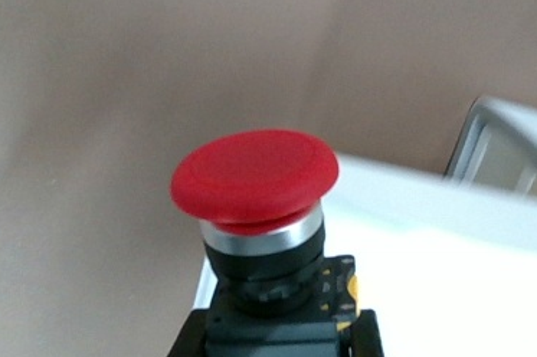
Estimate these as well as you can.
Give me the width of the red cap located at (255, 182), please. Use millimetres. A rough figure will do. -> approximately 39 millimetres
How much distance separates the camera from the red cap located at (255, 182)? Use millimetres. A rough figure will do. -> approximately 126 millimetres
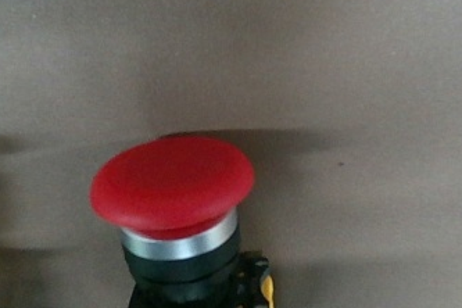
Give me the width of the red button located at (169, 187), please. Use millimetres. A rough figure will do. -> approximately 38 millimetres
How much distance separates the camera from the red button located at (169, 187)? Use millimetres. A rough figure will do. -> approximately 124 millimetres
